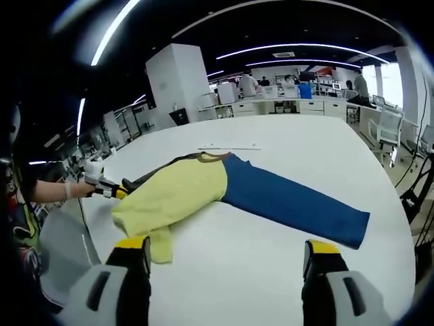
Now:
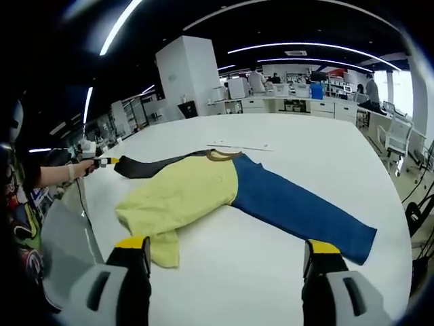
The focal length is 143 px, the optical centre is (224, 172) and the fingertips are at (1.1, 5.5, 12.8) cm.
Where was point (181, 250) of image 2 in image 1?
[174, 246]
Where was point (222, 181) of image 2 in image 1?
[212, 180]
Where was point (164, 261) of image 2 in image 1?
[157, 256]
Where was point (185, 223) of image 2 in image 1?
[177, 219]
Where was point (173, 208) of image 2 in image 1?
[166, 208]
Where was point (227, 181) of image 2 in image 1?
[217, 180]
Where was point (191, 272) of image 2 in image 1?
[184, 267]
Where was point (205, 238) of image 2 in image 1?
[198, 233]
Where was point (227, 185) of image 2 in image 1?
[217, 183]
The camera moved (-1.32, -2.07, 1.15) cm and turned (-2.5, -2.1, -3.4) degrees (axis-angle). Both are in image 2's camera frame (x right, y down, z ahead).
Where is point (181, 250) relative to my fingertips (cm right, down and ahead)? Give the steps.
Same point in image 1: (174, 246)
Lens distortion: too large to triangulate
Depth ~ 22.3 cm
Right of the camera ~ -7.8 cm
Down from the camera ~ 14.1 cm
Offset = (right, down, depth) - fingertips = (-7.8, 14.1, 22.3) - (1.1, 5.5, 12.8) = (-8.9, 8.6, 9.5) cm
Would the fingertips close on that exact spot? no
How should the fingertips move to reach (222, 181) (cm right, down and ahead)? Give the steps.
Same point in image 1: (212, 180)
Lens distortion: small
With the camera's turn undone = (212, 180) rotated by (2.5, 2.1, 3.4) degrees = (217, 173)
Disparity in y = 173 - 181 = -8 px, too small to triangulate
Depth ~ 36.6 cm
Right of the camera = (x - centre x) * depth / focal length = (222 - 224) * 36.6 / 143 = -0.5 cm
Down from the camera = (y - centre y) * depth / focal length = (181 - 172) * 36.6 / 143 = 2.3 cm
Offset = (right, down, depth) - fingertips = (-0.5, 2.3, 36.6) - (1.1, 5.5, 12.8) = (-1.6, -3.2, 23.8) cm
Would the fingertips close on that exact spot? no
